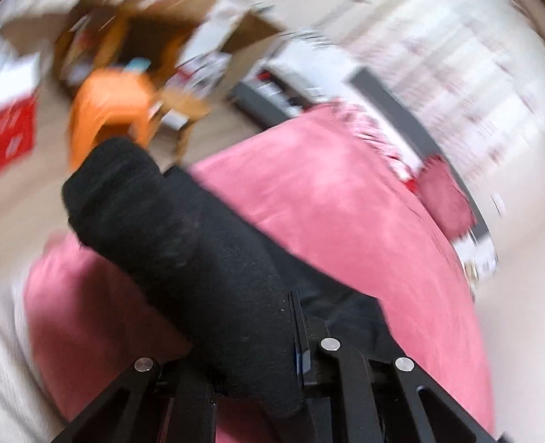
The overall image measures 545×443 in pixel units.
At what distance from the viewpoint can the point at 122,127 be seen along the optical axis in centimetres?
75.3

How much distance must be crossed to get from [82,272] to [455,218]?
6.914 feet

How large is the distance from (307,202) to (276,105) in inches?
50.48

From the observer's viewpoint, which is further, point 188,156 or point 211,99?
point 211,99

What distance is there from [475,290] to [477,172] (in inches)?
47.88

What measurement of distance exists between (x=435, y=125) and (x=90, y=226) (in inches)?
79.96

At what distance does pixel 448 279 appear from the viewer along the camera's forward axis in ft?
2.848

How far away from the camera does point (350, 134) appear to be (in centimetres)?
113.2

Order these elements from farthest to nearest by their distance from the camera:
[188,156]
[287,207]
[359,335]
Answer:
[188,156], [287,207], [359,335]

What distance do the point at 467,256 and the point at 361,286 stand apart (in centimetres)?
219.6

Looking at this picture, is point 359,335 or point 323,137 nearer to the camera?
point 359,335

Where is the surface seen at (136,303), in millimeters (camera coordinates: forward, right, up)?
(151, -101, -59)

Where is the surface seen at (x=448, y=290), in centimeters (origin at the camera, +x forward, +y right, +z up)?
(76.8, 72.6, -27.0)

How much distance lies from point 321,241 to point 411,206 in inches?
38.14

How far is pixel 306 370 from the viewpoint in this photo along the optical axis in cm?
6.2

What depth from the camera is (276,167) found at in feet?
1.416

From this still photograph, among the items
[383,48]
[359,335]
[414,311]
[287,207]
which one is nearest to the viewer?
[359,335]

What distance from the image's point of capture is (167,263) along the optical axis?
63mm

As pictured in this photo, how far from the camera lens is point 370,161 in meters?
1.046

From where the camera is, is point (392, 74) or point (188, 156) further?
point (392, 74)

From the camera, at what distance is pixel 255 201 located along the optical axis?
13.31 inches

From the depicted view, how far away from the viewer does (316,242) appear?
1.175ft

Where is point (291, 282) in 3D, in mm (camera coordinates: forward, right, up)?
(258, 21, -67)
